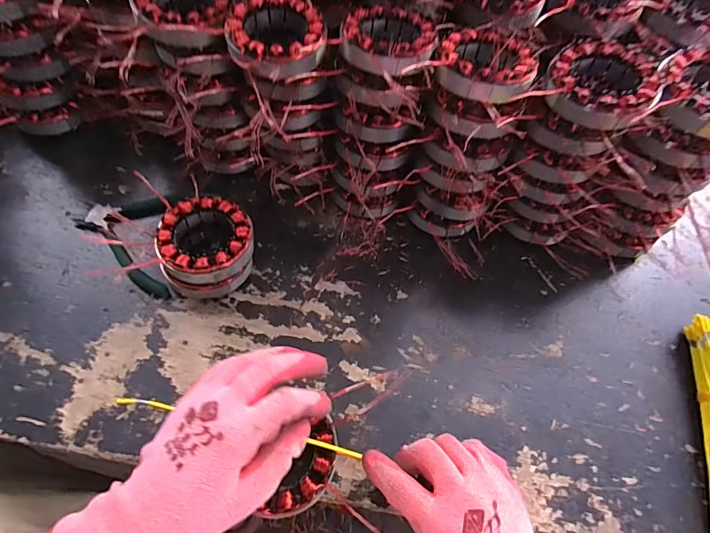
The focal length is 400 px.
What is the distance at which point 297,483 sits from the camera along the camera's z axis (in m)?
0.304

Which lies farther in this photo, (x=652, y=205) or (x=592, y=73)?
(x=652, y=205)

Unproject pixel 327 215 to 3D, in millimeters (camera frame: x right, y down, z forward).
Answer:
(-34, -61, 479)

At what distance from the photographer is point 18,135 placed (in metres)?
0.473

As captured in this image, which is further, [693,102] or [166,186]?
[166,186]

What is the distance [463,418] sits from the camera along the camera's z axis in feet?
1.204

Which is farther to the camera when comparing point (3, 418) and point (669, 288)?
point (669, 288)

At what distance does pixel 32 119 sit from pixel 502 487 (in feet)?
1.998

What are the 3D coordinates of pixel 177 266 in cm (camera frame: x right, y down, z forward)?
(-15.9, 0.0, 35.5)

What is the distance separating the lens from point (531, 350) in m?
0.409

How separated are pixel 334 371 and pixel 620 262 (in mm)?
362

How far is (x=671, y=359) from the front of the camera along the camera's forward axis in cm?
41.6

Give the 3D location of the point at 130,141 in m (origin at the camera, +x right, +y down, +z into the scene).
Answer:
(-0.276, -0.154, 0.484)

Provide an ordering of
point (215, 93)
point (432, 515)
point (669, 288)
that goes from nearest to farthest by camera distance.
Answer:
point (432, 515) < point (215, 93) < point (669, 288)

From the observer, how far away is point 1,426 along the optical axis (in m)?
0.323

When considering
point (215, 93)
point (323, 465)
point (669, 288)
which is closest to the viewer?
point (323, 465)

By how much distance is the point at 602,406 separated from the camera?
386 mm

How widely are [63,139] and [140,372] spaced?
0.328 meters

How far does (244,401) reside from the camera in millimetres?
258

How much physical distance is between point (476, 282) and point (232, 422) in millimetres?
298

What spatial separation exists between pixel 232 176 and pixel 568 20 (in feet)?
1.330

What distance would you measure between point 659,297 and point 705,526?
0.703 feet

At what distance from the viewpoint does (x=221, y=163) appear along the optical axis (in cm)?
47.1
